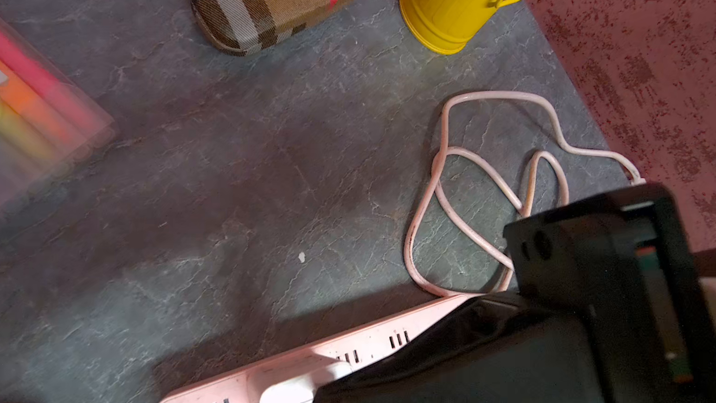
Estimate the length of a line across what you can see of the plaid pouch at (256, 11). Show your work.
Physical size ≈ 12.1 cm
Opposite edges: (193, 11), (335, 11)
Size in the image = 335 − 193 = 142 px
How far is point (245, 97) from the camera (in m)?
0.25
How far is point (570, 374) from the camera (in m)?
0.08
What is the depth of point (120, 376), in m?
0.19
